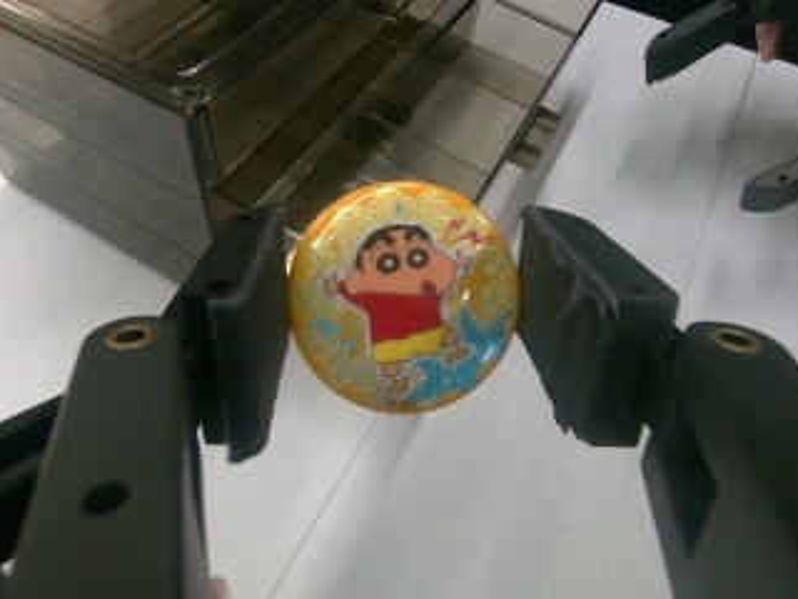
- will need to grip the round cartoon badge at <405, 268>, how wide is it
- 4.0 cm
